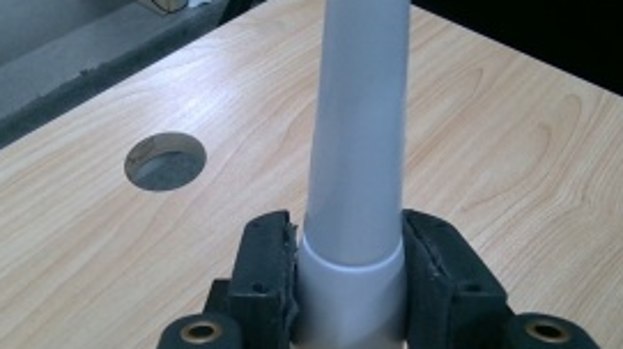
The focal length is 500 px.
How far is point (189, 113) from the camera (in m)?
0.33
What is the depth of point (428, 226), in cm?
9.7
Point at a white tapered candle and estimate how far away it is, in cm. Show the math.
Location: (357, 180)
Opposite edges: (304, 222), (400, 227)
Size in pixels = sqrt((400 - 304)^2 + (227 - 222)^2) = 96 px
Physical size: about 1.7 cm
Depth = focal length * physical size / size in pixels = 500 * 1.7 / 96 = 8.9 cm
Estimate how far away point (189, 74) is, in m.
0.36
